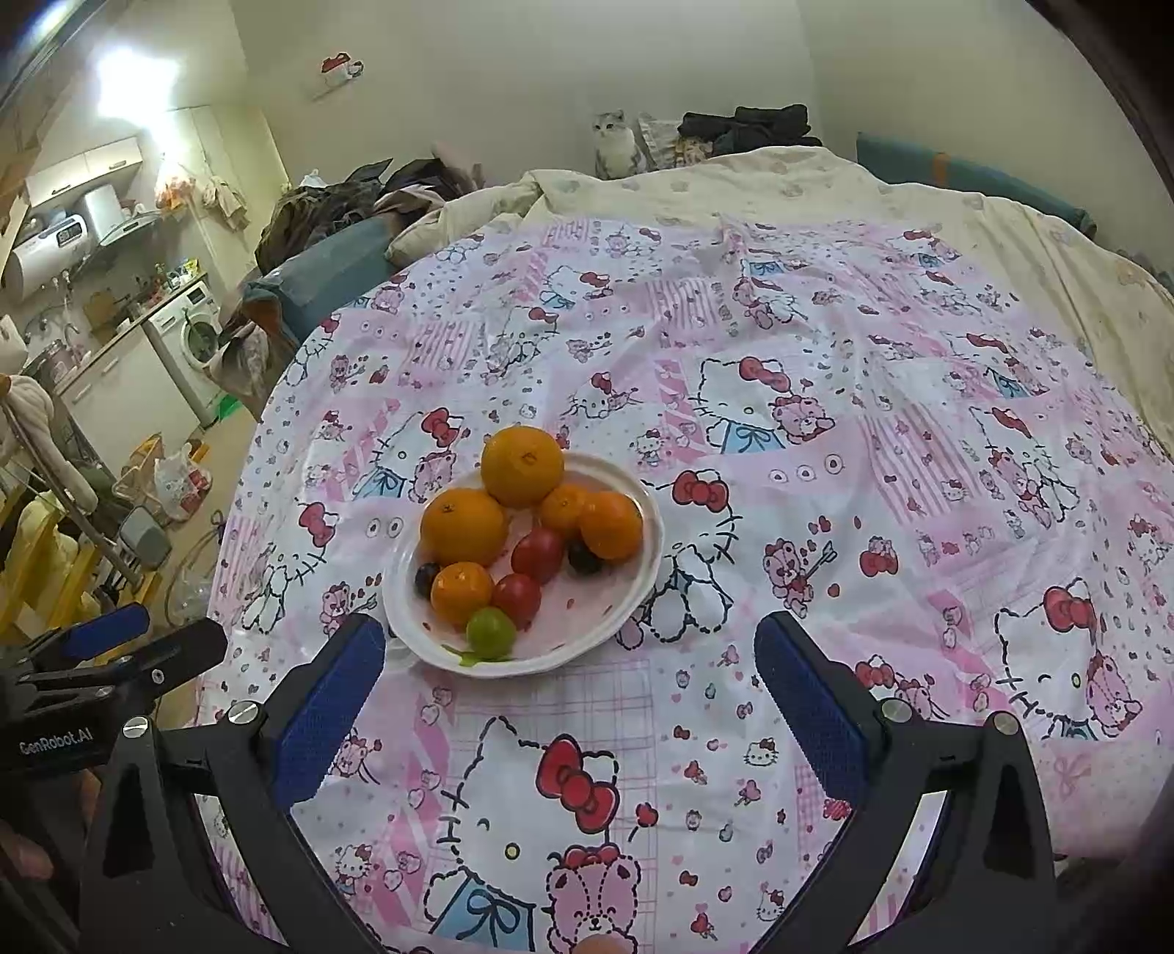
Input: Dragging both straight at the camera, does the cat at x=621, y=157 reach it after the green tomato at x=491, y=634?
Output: yes
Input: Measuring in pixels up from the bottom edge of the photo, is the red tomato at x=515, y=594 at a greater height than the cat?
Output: no
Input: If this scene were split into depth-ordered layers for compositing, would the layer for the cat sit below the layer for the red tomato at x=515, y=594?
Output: yes
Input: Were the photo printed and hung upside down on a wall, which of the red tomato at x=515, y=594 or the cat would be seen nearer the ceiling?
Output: the red tomato
